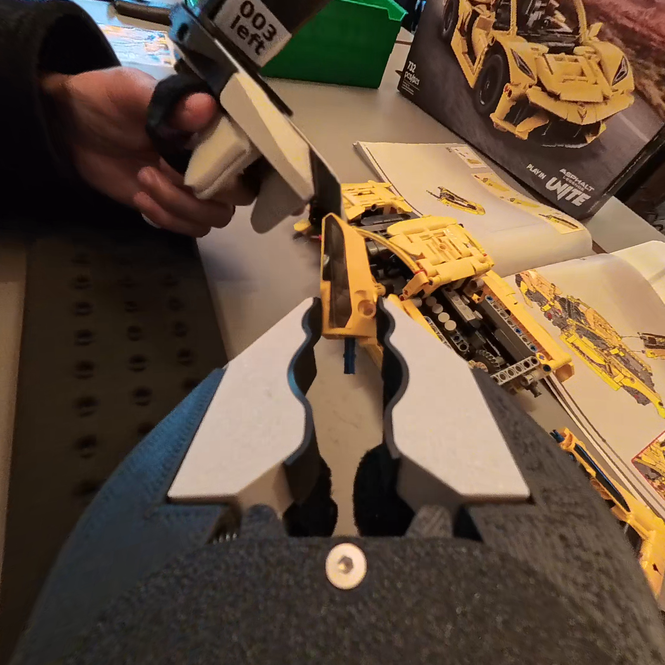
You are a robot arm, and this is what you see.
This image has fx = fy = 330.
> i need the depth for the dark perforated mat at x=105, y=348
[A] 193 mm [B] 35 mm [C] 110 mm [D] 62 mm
A
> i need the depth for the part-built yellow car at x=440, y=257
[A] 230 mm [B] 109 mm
A
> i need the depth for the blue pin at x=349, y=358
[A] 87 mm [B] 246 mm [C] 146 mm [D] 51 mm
C
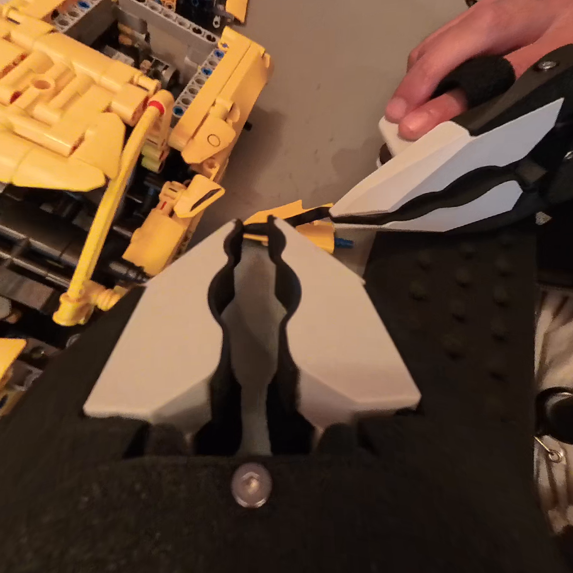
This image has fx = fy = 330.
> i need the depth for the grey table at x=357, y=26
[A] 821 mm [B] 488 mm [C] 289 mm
C
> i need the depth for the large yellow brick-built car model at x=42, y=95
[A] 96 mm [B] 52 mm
A
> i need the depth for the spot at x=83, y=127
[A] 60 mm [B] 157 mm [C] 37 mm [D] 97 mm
D
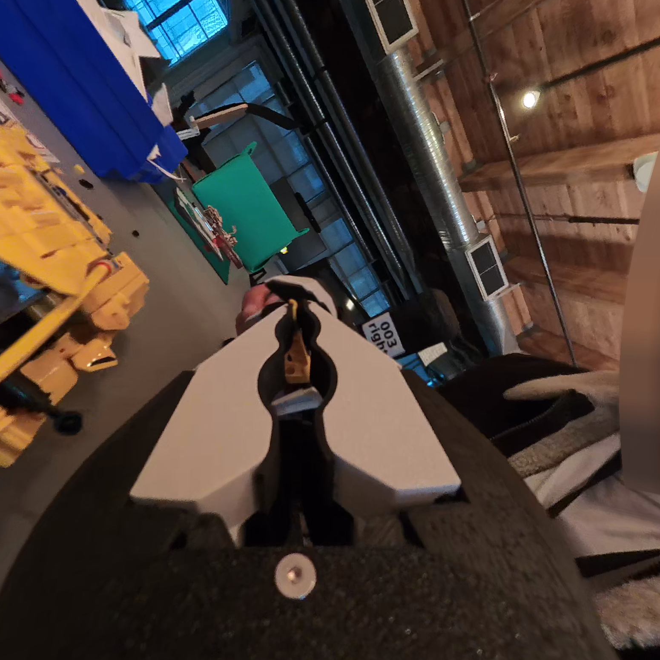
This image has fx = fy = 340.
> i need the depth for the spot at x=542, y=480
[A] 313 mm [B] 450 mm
A
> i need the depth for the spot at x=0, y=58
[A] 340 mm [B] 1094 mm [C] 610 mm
A
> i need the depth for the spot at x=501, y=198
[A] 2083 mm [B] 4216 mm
B
